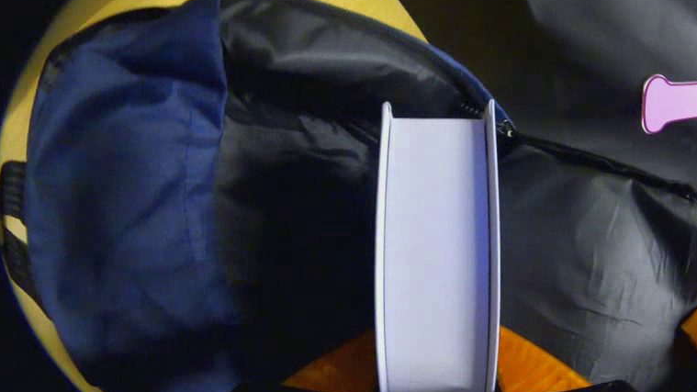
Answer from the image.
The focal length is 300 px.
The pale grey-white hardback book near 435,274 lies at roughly 8.8 centimetres from the camera.
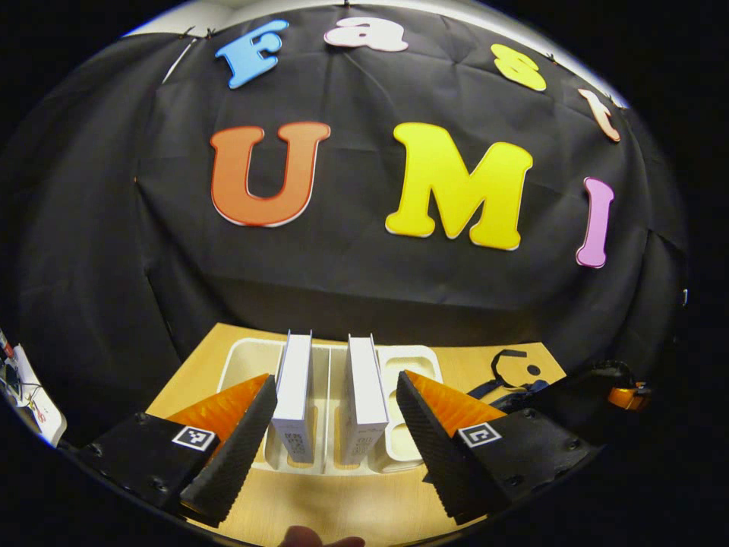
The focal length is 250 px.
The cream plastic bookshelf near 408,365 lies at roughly 33.2 centimetres from the camera.
